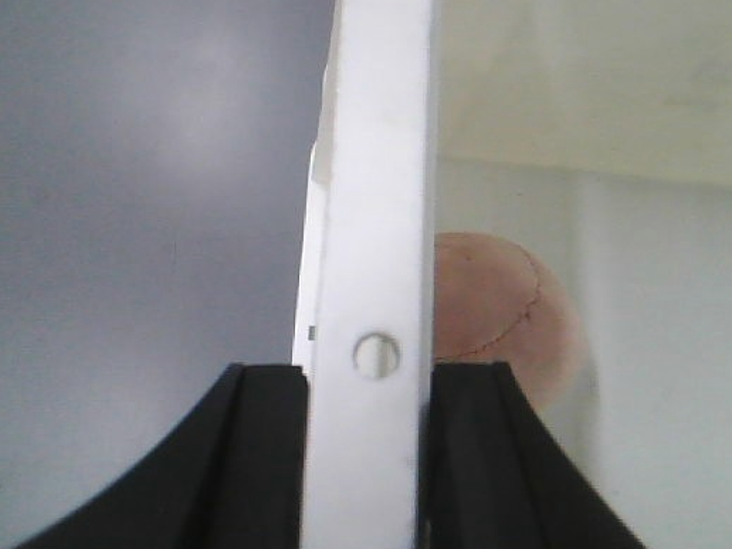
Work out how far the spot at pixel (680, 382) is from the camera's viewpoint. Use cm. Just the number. 55.1
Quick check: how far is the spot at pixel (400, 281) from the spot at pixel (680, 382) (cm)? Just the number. 52.5
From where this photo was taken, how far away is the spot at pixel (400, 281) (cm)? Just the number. 9.1
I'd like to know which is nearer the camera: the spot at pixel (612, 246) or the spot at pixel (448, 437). spot at pixel (448, 437)
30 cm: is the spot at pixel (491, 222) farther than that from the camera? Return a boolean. true
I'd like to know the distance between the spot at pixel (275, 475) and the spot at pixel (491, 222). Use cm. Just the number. 55.8
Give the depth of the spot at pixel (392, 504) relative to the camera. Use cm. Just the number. 8.4
